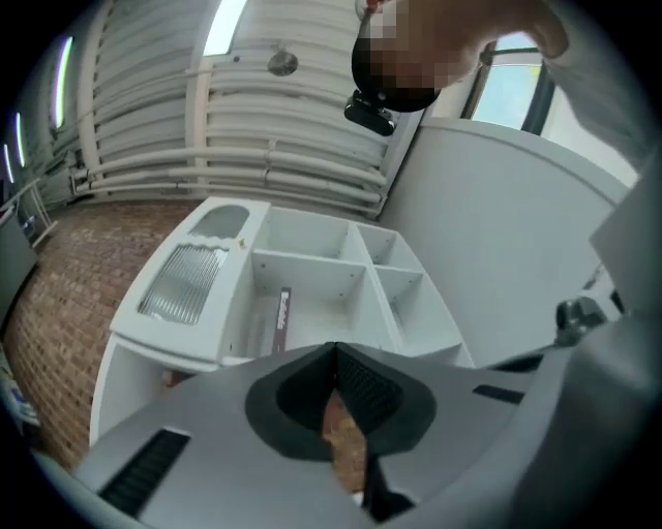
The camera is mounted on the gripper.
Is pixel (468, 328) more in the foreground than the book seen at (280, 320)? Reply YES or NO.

NO

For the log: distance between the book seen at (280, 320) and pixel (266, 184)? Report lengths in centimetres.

124cm

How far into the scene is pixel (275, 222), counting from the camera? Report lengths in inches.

28in

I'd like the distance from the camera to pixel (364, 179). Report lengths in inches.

47in

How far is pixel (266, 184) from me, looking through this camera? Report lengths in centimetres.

120cm

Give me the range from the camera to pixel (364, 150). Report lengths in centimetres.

137cm

